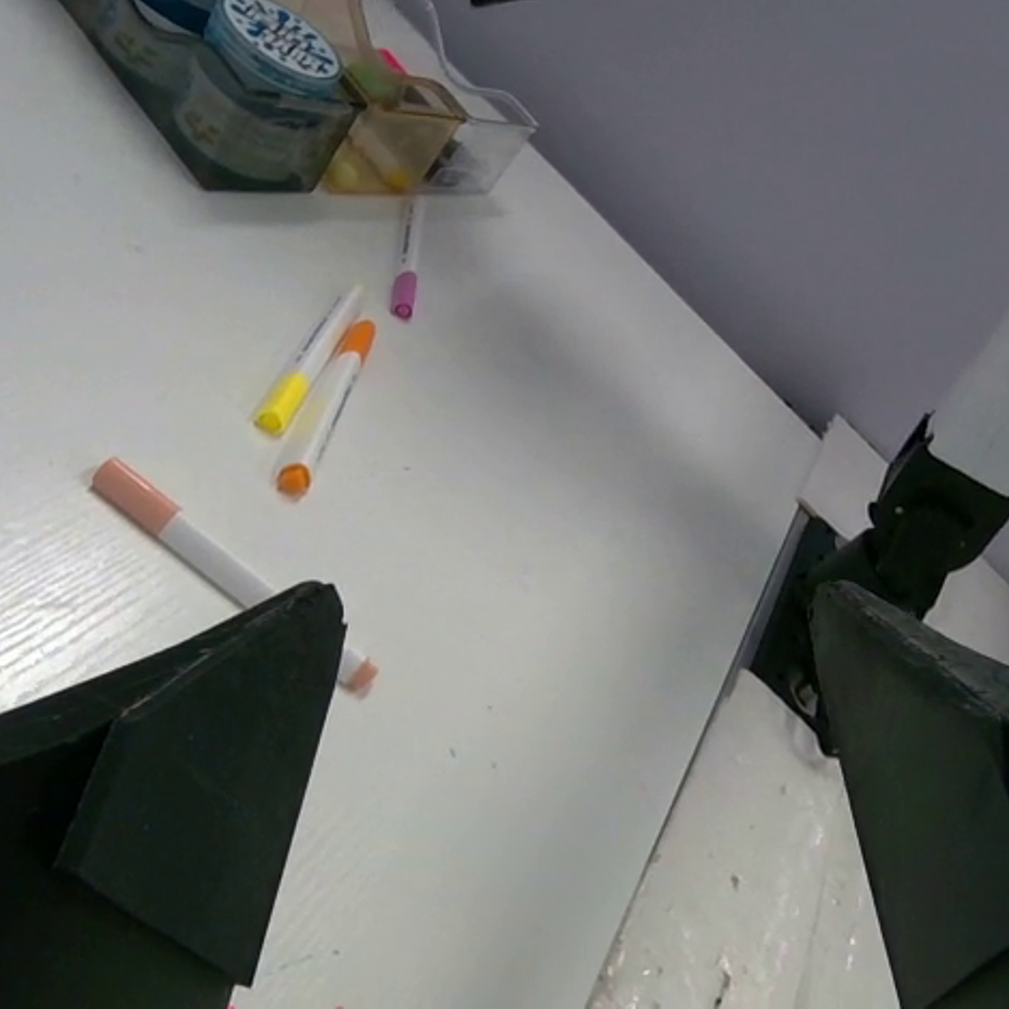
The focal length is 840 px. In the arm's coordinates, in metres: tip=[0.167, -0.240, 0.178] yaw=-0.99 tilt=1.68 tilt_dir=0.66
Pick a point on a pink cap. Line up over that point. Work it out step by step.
Pink cap: at (402, 288)
Where the gripper would land: (235, 914)
Error right in the image: about -0.018 m (as if seen from straight overhead; perspective puts the point's pixel right of the landing spot)
Error up in the image: about 0.335 m
Image right, in the arm's axes = (cos(yaw), sin(yaw)) = (cos(-0.99), sin(-0.99)) = (0.549, -0.836)
Image up, in the arm's axes = (-sin(yaw), cos(yaw)) = (0.836, 0.549)
Move = error right * image right + error up * image up = -0.018 * (0.549, -0.836) + 0.335 * (0.836, 0.549) = (0.270, 0.199) m
New position = tip + move = (0.167, -0.240) + (0.270, 0.199) = (0.437, -0.041) m
Distance to move = sqrt(0.270^2 + 0.199^2) = 0.335 m
Lined up before moving (within 0.02 m)? 0.335 >= 0.02, so no
